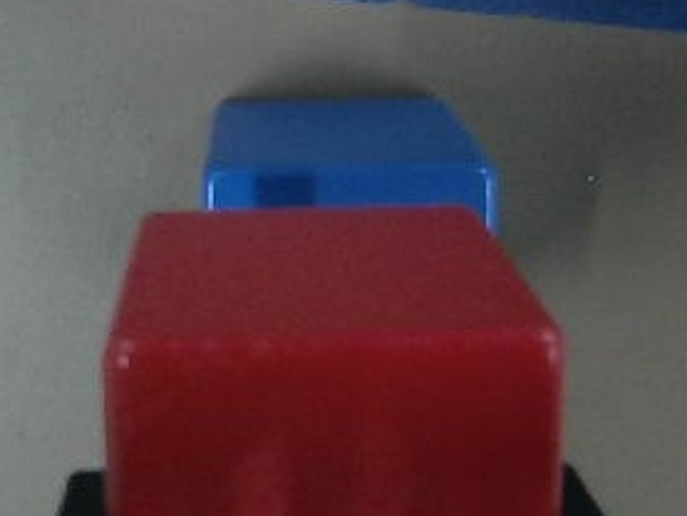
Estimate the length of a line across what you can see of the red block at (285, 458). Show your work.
True size: about 5.0 cm
Edges: (110, 458), (559, 458)
Apparent size = 559 - 110 = 449 px
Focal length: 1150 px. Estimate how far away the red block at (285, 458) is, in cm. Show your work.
Depth = focal length * true size / apparent size = 1150 * 5.0 / 449 = 12.8 cm
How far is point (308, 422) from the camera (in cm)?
12.7
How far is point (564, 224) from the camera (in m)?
0.245
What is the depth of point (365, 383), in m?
0.127
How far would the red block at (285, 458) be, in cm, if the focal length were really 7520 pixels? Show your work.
Depth = focal length * true size / apparent size = 7520 * 5.0 / 449 = 83.7 cm
